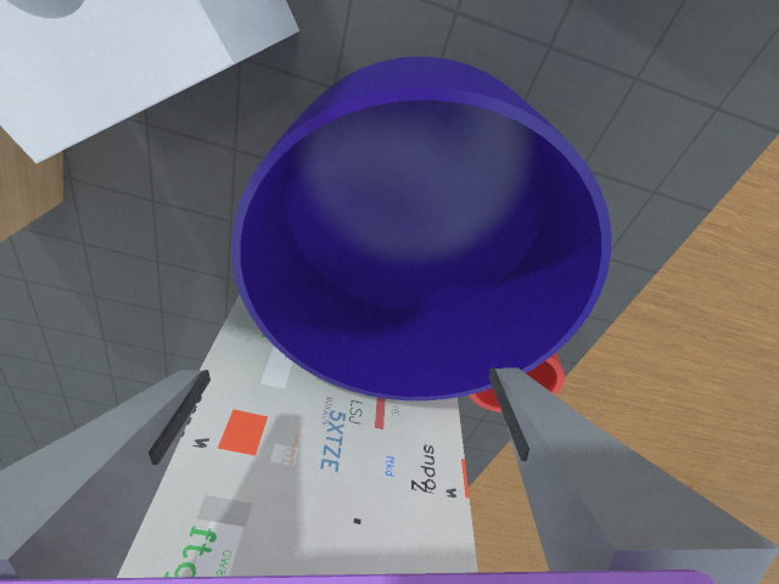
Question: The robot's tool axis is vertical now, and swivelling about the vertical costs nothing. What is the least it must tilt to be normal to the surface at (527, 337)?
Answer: 90°

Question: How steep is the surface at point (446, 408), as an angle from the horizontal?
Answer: 90°

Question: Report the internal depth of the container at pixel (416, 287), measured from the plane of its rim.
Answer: 6.2cm

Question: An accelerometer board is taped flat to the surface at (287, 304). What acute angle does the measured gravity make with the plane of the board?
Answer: 1°

